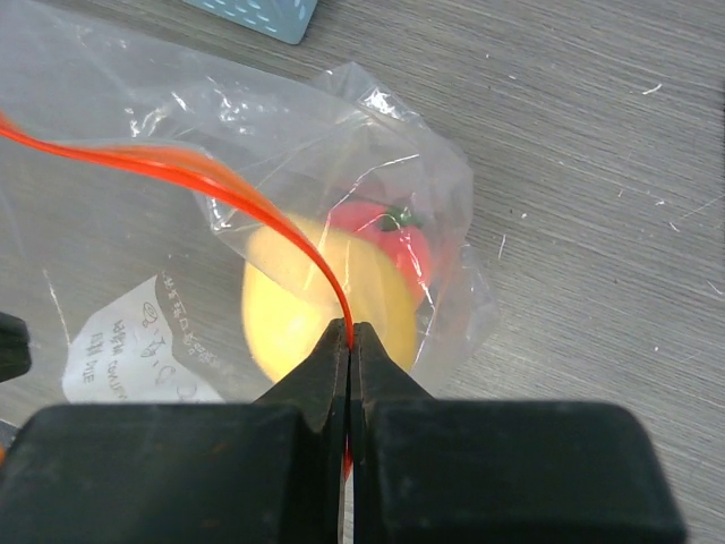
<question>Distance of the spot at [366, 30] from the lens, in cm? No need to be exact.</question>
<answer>30 centimeters</answer>
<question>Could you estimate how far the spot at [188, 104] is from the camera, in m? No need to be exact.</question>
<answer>0.31 meters</answer>
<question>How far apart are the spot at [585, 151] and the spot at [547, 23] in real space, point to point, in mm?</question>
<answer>86 millimeters</answer>
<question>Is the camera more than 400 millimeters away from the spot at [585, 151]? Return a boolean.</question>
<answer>false</answer>
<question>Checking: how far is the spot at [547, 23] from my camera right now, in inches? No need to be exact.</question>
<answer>11 inches</answer>
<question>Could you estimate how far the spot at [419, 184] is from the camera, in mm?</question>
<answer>296 millimeters</answer>
